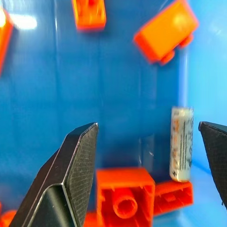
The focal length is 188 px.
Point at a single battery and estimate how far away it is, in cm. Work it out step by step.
Position in the image: (181, 143)
Endpoints: (179, 181), (182, 107)
Size in the image = √((182 − 179)² + (181 − 107)²) = 74 px
True size ≈ 4.9 cm
Depth = focal length × true size / size in the image = 188 × 4.9 / 74 = 12.4 cm
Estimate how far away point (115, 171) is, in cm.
12.5
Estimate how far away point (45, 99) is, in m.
0.112
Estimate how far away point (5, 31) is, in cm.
10.0
